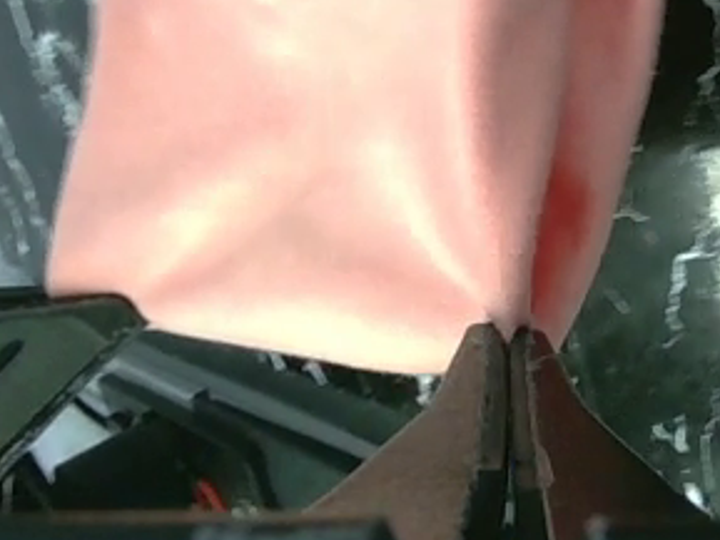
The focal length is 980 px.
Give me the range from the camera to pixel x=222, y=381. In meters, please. 0.516 meters
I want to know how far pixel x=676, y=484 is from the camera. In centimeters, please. 26.0 centimeters
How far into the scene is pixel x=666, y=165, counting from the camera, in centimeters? 22.0 centimeters
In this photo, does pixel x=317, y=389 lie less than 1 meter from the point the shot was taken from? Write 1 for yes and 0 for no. 1
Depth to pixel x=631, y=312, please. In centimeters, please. 24.8 centimeters
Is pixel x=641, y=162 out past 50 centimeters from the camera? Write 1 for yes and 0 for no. 0
